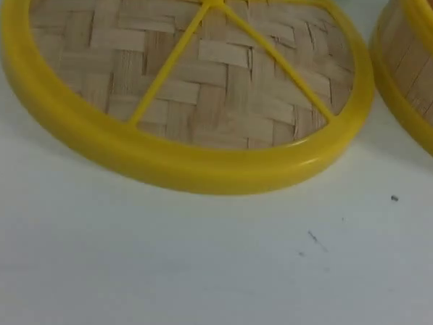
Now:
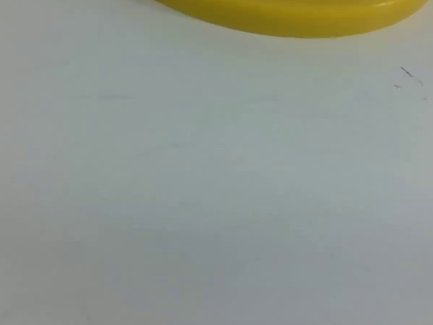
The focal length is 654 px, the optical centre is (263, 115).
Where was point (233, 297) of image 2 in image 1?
out of view
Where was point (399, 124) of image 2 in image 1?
[301, 299]
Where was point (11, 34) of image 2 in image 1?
out of view
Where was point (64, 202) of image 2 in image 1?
out of view
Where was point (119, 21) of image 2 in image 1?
[31, 172]
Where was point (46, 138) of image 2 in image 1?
out of view
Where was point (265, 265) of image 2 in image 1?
out of view
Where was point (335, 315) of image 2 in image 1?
out of view
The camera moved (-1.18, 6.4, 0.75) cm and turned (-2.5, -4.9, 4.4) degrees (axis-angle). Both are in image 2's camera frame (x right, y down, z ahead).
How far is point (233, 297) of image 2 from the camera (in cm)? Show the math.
Same point in image 1: out of view, so can't triangulate
Estimated depth ≈ 21.8 cm
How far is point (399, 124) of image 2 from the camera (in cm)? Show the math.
Same point in image 1: (301, 299)
Lens distortion: small
Corrected for the turn = (301, 299) rotated by (2.5, 4.9, -4.4) degrees = (370, 265)
Parallax in y = 265 - 124 = 141 px
Pixels from centre = 265 - 115 = 150 px
Depth = (focal length * move down - pixels from centre * move ahead) / parallax = (654 * 6.4 - 150 * 0.75) / 141 = (4185.6 - 112.5) / 141 = 4073.1 / 141 = 28.9 cm
